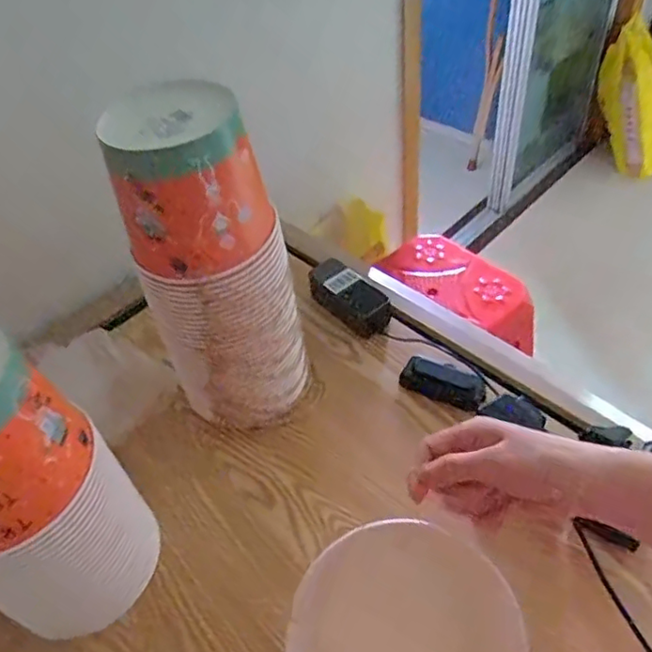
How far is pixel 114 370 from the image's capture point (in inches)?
31.23

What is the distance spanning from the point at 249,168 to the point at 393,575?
0.419 meters

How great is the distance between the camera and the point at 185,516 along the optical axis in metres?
0.683

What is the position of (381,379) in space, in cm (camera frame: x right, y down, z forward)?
(7.4, 7.1, 80.0)

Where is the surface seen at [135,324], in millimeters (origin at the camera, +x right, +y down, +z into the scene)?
(-264, -2, 834)

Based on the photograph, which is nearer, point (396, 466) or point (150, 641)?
point (150, 641)

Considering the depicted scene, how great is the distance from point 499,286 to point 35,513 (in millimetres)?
918

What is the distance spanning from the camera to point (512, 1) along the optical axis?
189.6 cm

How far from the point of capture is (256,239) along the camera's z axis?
0.582 metres

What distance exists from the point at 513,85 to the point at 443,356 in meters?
1.541

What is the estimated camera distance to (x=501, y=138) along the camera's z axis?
2.161 m

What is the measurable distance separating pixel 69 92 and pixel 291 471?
0.667 m

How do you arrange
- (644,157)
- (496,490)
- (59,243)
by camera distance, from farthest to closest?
(644,157) > (59,243) > (496,490)

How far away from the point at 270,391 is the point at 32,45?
686 millimetres

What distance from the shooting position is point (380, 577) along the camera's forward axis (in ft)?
1.937

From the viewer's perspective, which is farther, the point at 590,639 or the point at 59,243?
the point at 59,243

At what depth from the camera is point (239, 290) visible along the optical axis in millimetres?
605

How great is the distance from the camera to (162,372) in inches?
31.84

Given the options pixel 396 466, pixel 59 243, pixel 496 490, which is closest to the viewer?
pixel 496 490

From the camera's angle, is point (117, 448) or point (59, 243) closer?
point (117, 448)

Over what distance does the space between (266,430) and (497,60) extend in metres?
1.792

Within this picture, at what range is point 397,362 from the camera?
2.658 feet

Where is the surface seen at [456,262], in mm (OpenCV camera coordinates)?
(256, -125, 1184)
